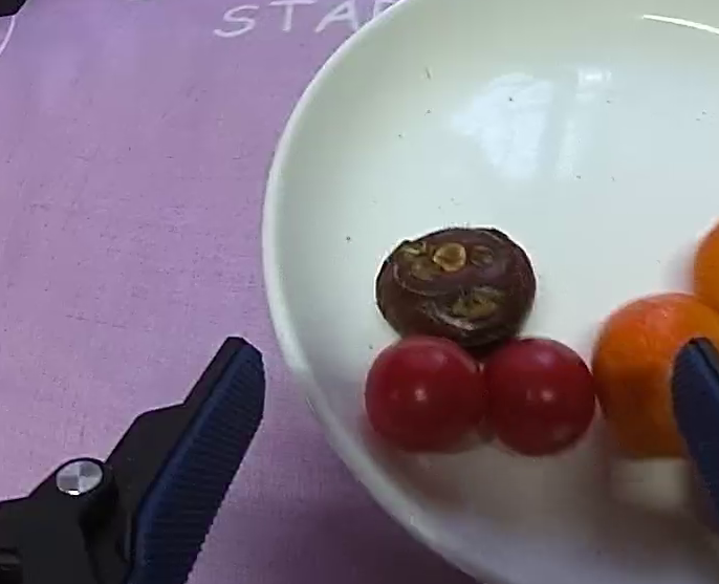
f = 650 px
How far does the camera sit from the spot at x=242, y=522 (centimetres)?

It's 17 centimetres away.

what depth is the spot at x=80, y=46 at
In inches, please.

Maybe 11 inches.

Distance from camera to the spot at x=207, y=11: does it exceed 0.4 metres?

no

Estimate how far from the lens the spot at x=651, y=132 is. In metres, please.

Roughly 0.21 metres from the viewpoint.

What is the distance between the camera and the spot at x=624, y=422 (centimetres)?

14 centimetres from the camera.

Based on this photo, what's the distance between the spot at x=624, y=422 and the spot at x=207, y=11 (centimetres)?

Roughly 25 centimetres.

